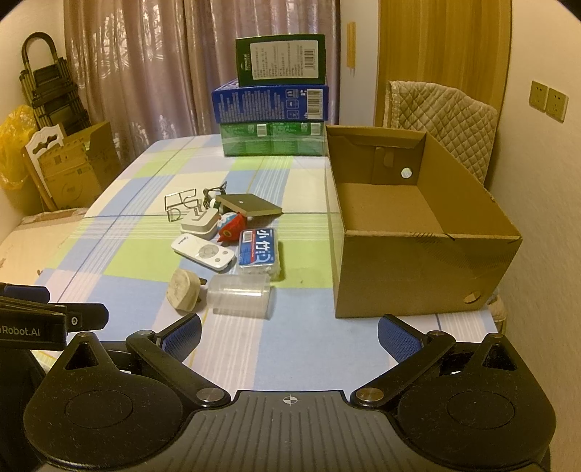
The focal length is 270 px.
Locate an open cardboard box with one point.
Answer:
(418, 233)

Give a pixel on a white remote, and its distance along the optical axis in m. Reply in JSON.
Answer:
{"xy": [203, 247], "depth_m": 0.407}

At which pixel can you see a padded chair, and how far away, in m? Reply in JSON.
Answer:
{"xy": [439, 119], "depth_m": 0.687}

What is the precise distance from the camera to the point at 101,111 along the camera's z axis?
4.717 ft

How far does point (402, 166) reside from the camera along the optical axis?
51.7 centimetres

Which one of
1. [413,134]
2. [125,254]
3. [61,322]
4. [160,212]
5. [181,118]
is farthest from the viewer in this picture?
[181,118]

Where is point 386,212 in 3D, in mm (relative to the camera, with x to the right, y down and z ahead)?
(177, -71, 476)

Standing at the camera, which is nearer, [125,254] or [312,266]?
[312,266]

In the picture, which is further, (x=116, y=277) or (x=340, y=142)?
(x=340, y=142)

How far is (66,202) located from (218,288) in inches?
54.68

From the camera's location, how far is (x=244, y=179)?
593 mm

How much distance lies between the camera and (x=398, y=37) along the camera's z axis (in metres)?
0.571

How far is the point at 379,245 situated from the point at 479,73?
884 millimetres

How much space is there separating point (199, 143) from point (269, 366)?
0.739m

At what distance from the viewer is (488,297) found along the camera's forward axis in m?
0.282

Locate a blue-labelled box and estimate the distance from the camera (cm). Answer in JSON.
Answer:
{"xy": [259, 247], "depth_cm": 37.7}

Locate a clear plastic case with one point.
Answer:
[239, 294]

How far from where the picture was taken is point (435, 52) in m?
0.584

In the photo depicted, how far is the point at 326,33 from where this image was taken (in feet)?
3.809

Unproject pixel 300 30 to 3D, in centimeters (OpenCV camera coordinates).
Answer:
(6.4, -123.6, 115.1)

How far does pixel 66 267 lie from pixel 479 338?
0.700 m

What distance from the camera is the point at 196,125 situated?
1.536 metres

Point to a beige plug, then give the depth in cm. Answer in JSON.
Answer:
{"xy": [182, 289], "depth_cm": 31.9}
